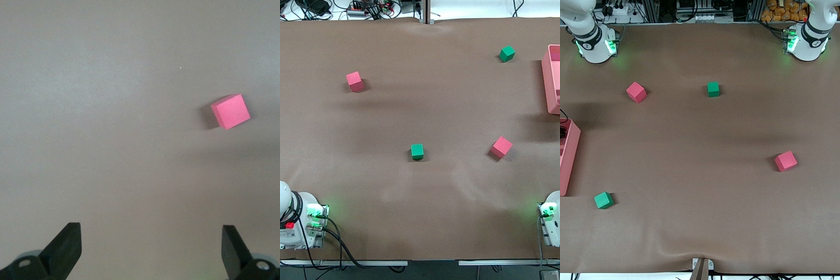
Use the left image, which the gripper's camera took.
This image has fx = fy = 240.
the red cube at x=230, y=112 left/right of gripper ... Right
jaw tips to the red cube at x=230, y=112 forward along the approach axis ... 15 inches
